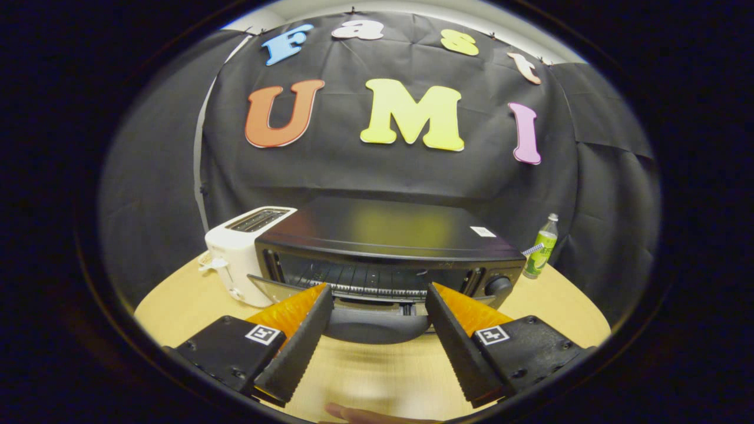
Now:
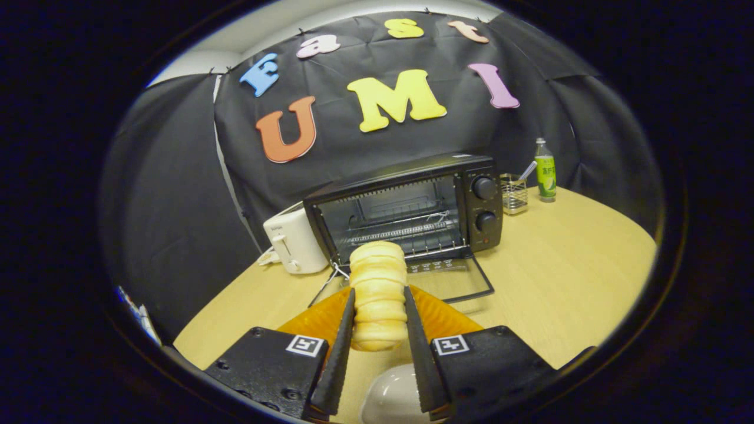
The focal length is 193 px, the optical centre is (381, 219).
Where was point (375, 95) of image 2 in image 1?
[393, 103]
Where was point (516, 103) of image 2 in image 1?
[537, 160]
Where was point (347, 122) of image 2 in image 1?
[349, 123]
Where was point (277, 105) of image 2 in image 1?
[281, 79]
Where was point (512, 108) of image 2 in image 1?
[532, 164]
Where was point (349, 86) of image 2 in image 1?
[368, 82]
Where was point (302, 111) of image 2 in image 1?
[304, 94]
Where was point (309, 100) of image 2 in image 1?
[317, 85]
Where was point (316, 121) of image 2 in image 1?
[313, 111]
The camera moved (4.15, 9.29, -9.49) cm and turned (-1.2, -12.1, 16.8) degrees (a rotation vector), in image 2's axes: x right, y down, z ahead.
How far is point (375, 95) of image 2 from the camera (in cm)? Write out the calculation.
Match in image 1: (393, 103)
Lens distortion: too large to triangulate
Depth by eye ~ 59.7 cm
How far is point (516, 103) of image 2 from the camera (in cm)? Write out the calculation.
Match in image 1: (537, 160)
Lens distortion: too large to triangulate
Depth by eye ~ 49.1 cm
